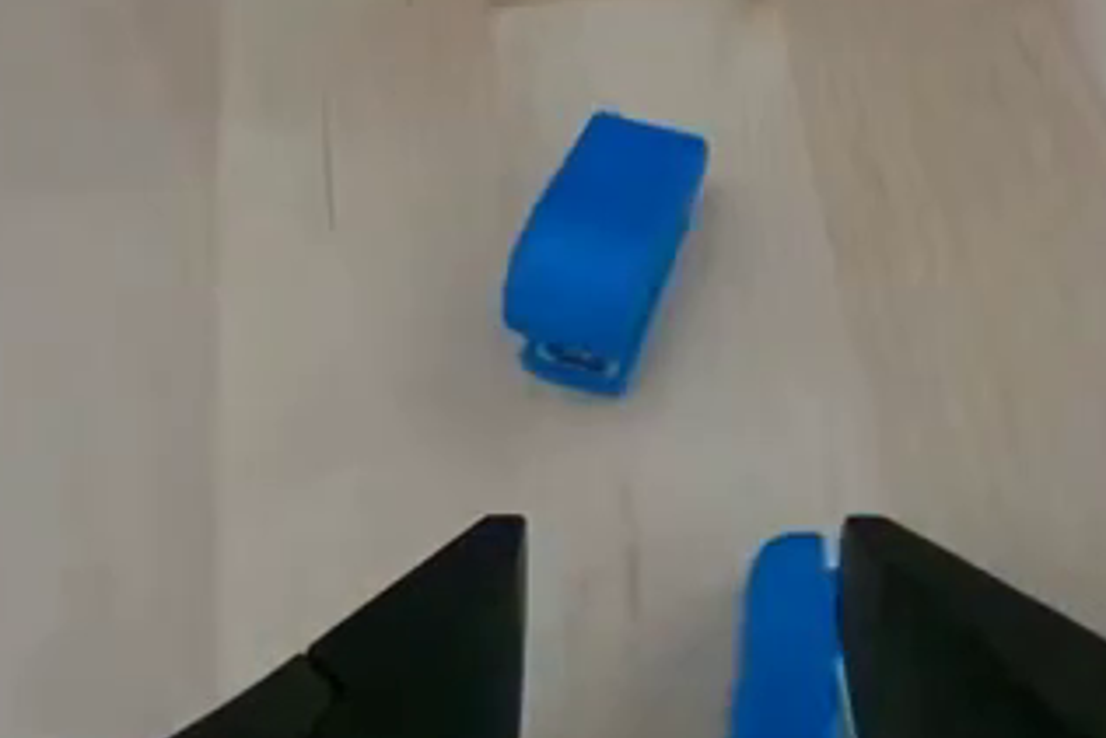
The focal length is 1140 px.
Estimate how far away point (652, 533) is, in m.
0.156
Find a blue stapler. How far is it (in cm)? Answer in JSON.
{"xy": [600, 246], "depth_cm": 14.7}
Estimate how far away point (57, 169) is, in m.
0.187
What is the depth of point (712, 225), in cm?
17.3
